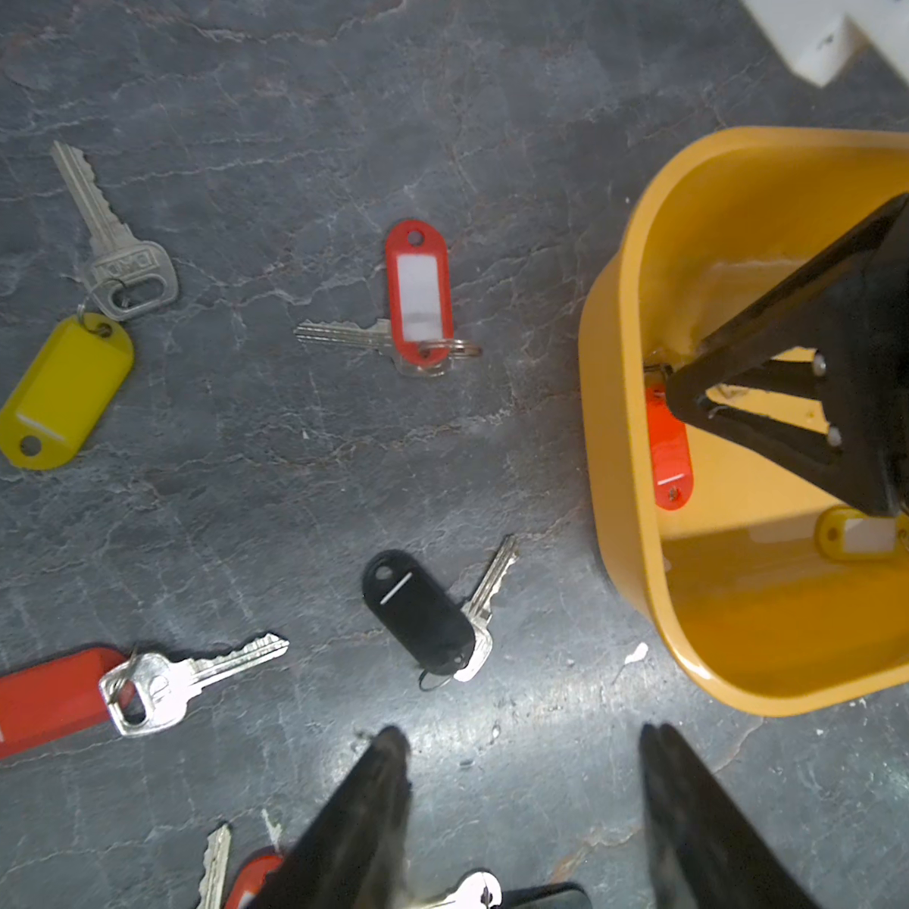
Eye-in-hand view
Operator: If the red-tagged key at 666,448 and the yellow-tagged key at 857,535 got mixed up and traded places, where would the red-tagged key at 666,448 sit relative to the yellow-tagged key at 857,535 afterward, right or left?
(1) left
(2) right
Robot: (2) right
Operator: If someone pokes the left side of the yellow-tagged key at 857,535 from the camera's perspective, does it slide closer or farther with respect to the red-tagged key at 666,448?
(1) farther
(2) closer
Robot: (1) farther
